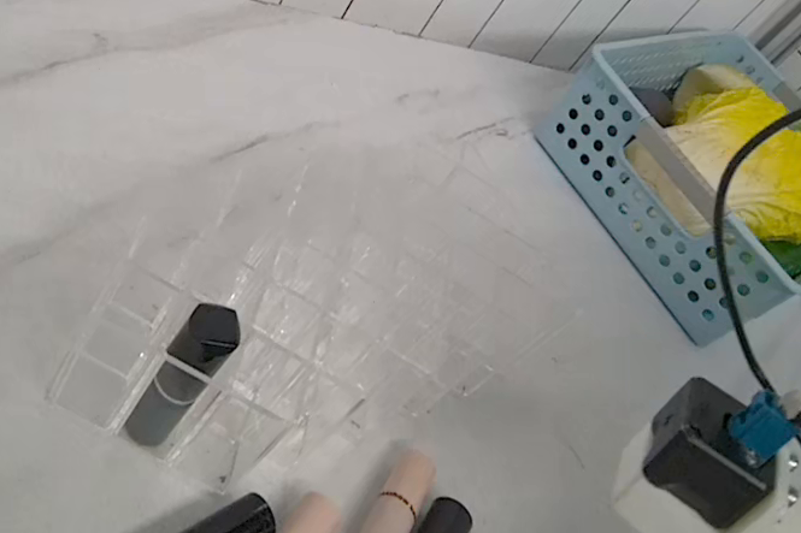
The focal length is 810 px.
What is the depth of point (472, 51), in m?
0.666
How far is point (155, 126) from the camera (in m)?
0.446
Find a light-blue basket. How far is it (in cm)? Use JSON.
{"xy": [594, 120], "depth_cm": 57.8}
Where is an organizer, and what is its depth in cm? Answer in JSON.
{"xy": [369, 265], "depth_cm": 46.0}
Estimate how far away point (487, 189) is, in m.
0.564
